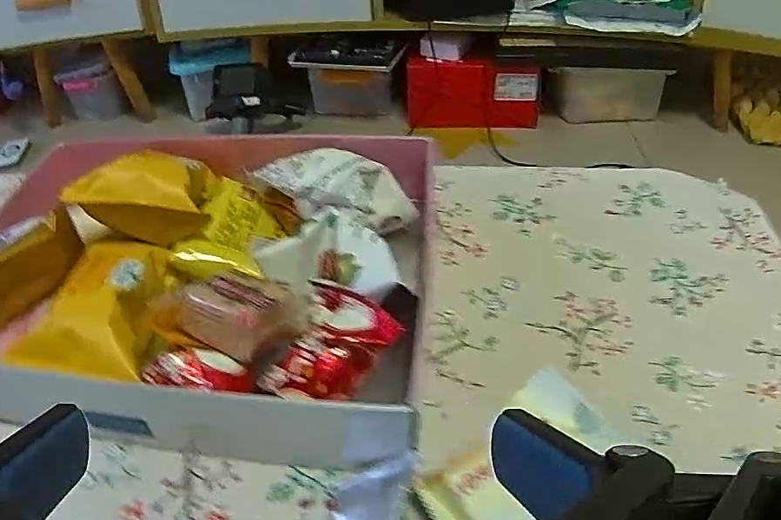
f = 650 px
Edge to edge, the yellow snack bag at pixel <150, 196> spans 4.7 centimeters.
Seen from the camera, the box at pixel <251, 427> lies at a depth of 24.7 centimeters.
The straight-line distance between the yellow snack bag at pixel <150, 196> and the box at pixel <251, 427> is 12.6 centimeters.
